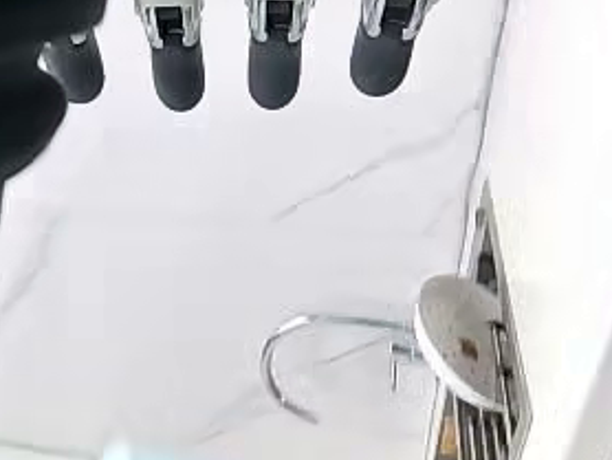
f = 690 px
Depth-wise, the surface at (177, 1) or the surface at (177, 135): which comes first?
the surface at (177, 1)
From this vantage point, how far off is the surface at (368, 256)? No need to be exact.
112 centimeters
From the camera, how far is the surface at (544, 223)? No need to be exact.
62 centimeters
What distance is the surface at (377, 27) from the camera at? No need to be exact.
16 centimeters
